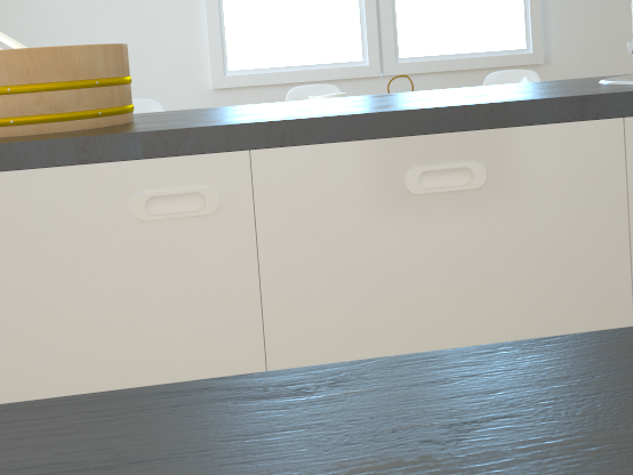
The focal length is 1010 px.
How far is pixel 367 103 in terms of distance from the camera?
180 cm

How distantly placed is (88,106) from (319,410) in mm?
1425

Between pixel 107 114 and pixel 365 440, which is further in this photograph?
pixel 107 114

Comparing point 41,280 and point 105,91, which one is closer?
point 41,280

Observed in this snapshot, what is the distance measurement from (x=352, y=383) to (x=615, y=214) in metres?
1.41

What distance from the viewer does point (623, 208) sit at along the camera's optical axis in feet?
5.34

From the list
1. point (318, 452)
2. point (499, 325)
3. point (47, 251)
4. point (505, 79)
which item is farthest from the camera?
point (505, 79)

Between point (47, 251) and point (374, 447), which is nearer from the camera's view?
point (374, 447)

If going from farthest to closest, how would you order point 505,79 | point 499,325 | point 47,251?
point 505,79, point 499,325, point 47,251

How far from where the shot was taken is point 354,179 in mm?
1539

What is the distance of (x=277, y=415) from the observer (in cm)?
27

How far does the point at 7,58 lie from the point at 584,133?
3.00 ft

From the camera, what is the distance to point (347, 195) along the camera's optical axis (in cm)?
154

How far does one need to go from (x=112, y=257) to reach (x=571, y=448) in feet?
4.28

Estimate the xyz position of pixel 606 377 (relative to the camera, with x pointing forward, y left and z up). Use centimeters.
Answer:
(28, -8, -4)

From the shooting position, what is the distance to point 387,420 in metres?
0.26

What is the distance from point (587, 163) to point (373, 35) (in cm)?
400

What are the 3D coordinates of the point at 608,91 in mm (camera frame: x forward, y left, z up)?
(1621, -471, 235)

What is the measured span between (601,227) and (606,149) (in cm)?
13

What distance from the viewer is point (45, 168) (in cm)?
145

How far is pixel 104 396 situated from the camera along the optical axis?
11.7 inches

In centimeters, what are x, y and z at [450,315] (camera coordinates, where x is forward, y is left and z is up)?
(160, -21, -12)

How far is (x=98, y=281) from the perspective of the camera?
1.50m
